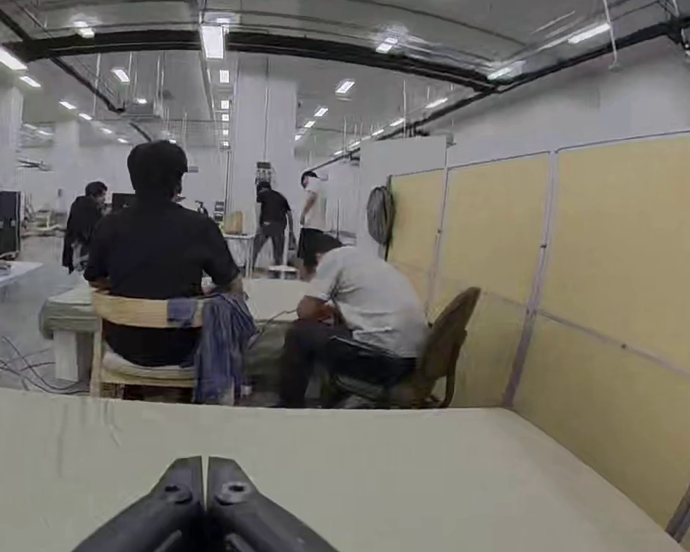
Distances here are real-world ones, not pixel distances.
Operator: So how far is pixel column 420, row 401 from pixel column 168, row 416? Use a full sentence.
Robot: Pixel column 420, row 401 and pixel column 168, row 416 sit about 1.07 m from each other.
Operator: How far back from the lens is pixel column 168, row 416? Use a full sentence.
Robot: Pixel column 168, row 416 has a depth from the camera of 0.94 m.
Operator: From this vantage point, how far off is pixel column 113, row 235? Use a full sentence.
Robot: In camera coordinates, pixel column 113, row 235 has a depth of 1.20 m.
Operator: Depth of pixel column 1, row 150 from the viewer? Use a full sentence.
Robot: The camera sees pixel column 1, row 150 at a depth of 5.33 m.
Operator: Measure how far pixel column 524, row 113 and pixel column 113, row 235 are from each other. Use a full sentence.
Robot: As the crow flies, pixel column 524, row 113 to pixel column 113, row 235 is 7.69 m.
Operator: From where this photo was taken, how far away is pixel column 524, row 113? Use a full sentence.
Robot: The depth of pixel column 524, row 113 is 7.02 m.
Operator: How distant is pixel column 516, row 305 from pixel column 1, row 150? Use a full sentence.
Robot: The distance from pixel column 1, row 150 to pixel column 516, row 305 is 7.98 m.
